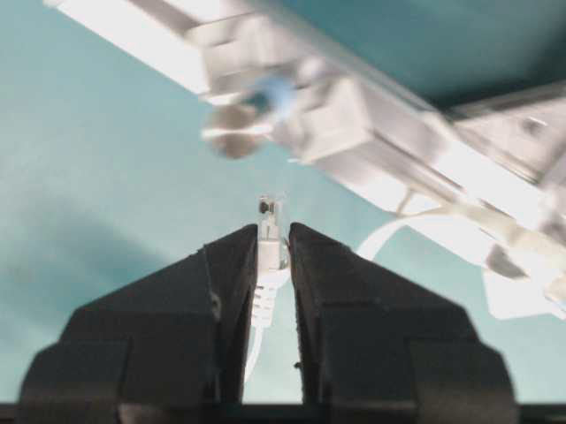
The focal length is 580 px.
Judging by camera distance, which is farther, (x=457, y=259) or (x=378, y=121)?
(x=457, y=259)

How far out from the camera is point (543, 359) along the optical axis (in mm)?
216

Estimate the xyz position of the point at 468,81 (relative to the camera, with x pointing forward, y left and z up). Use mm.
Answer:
(185, -61, 45)

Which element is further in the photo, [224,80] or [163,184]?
[163,184]

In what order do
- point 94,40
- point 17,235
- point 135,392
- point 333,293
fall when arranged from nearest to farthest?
point 135,392 < point 333,293 < point 94,40 < point 17,235

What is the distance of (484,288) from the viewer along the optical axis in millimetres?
210

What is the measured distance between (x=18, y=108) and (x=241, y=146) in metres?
0.139

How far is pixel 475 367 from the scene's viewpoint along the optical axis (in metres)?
0.073

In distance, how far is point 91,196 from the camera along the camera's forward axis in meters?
0.226

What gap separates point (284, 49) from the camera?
0.161m

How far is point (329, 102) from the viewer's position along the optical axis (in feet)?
0.521

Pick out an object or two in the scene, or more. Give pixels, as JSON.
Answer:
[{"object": "cable", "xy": [264, 265]}]

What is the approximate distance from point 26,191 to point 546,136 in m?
0.190

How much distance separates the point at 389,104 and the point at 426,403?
11.2 centimetres

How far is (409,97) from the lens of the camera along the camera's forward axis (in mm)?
176

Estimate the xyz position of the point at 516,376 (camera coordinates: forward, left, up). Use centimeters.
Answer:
(22.1, -9.1, -6.0)

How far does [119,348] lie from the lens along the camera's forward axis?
0.074 meters

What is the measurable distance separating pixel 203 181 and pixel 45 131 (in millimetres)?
64
